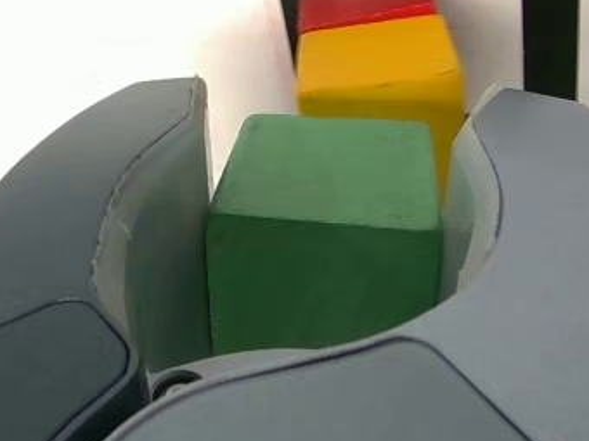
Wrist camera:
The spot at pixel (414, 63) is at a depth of 17.3 cm.
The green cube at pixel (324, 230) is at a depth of 11.5 cm.
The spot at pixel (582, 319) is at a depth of 6.9 cm.
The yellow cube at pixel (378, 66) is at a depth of 17.4 cm.
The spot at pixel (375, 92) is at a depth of 16.8 cm.
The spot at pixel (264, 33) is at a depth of 24.0 cm.
